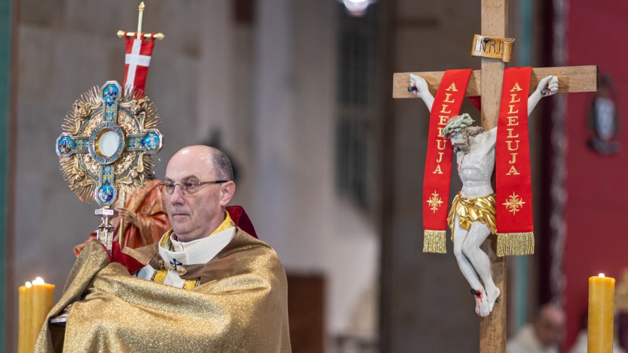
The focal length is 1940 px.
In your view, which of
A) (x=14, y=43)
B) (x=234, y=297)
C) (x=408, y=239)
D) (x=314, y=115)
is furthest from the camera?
(x=314, y=115)

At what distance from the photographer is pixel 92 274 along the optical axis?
5902 millimetres

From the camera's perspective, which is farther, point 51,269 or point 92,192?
point 51,269

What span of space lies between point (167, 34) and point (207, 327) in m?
6.23

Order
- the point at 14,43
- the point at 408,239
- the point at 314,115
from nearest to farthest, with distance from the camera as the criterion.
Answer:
the point at 14,43
the point at 408,239
the point at 314,115

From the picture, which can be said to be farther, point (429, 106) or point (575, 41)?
point (575, 41)

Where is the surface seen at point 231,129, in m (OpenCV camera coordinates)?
(-0.94, -0.54, 21.95)

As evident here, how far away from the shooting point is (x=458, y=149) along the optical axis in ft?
19.6

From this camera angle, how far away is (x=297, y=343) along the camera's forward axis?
18.9 metres

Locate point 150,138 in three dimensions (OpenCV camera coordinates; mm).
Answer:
(-526, -123, 6238)

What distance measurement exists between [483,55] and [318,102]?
18991 millimetres

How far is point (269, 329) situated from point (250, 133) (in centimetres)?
1674

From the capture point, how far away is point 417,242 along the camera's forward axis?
1292 centimetres

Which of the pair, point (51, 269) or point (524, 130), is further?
point (51, 269)

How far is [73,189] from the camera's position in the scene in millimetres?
6477

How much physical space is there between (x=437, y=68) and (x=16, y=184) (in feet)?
11.4

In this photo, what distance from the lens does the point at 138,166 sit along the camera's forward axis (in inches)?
247

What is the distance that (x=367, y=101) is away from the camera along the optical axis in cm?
2691

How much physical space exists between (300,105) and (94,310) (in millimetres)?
18820

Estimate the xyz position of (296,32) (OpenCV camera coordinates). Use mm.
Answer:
(-218, -1818, 24406)

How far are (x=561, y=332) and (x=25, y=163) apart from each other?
4.02 m

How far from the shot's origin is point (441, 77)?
6.26 m

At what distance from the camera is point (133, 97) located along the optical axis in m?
6.46
